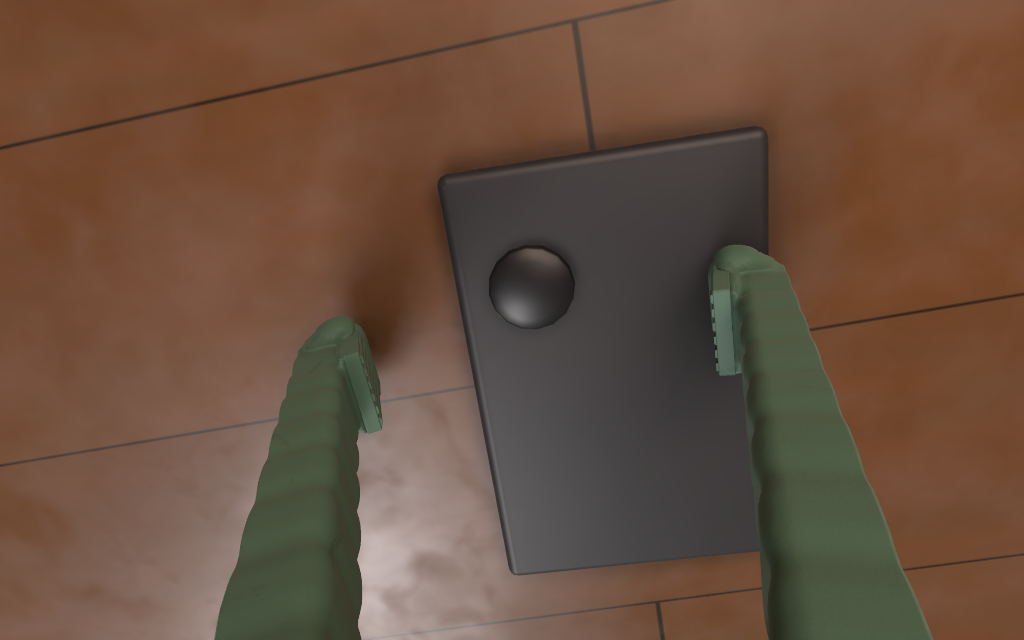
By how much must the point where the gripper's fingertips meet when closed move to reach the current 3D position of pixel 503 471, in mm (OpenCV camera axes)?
(-15, 68, 23)

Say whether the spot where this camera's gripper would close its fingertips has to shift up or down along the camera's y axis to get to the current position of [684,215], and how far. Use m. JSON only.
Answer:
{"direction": "up", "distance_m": 0.044}

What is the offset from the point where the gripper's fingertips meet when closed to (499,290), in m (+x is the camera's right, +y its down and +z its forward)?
(-0.016, -0.015, -0.010)

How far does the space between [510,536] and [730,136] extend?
203mm

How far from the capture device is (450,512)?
0.907ft

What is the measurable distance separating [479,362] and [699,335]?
0.310 feet

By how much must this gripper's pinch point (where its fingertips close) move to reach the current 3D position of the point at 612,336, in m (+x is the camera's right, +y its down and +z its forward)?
(0.032, 0.004, 0.000)

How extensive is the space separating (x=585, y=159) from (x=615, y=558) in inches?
7.48

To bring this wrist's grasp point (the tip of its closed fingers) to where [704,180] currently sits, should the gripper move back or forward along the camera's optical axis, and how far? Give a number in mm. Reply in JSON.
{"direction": "back", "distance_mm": 21}

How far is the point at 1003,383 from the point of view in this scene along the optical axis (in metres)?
0.246

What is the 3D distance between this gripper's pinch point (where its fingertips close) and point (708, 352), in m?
0.074

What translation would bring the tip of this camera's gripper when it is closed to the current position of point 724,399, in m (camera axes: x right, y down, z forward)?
(0.083, 0.032, 0.008)

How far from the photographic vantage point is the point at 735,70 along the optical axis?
0.686 ft

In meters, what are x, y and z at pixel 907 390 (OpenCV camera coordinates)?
(0.179, 0.032, 0.249)

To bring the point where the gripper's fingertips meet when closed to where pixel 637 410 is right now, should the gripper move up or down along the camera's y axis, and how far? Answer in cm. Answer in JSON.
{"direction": "down", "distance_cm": 3.8}

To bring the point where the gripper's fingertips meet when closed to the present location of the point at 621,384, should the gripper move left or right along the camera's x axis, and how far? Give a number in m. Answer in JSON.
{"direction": "right", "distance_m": 0.037}

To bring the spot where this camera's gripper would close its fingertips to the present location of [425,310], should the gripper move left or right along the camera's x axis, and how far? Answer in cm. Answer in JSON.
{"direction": "left", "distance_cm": 4.9}

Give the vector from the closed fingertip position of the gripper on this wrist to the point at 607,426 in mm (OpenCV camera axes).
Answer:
(32, 45, 14)

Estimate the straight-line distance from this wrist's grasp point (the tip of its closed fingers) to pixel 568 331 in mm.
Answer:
14

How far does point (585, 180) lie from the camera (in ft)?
0.701
